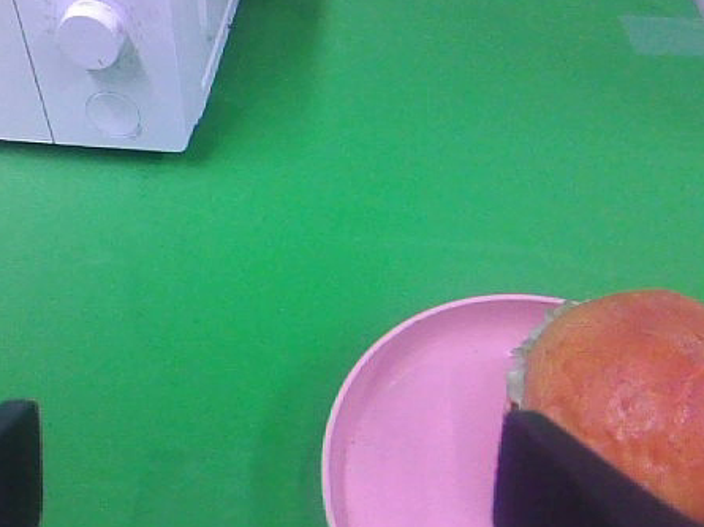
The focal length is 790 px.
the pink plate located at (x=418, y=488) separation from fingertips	27 centimeters.
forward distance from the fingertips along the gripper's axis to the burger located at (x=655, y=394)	14 centimeters.
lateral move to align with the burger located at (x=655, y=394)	Right: 14 centimeters.
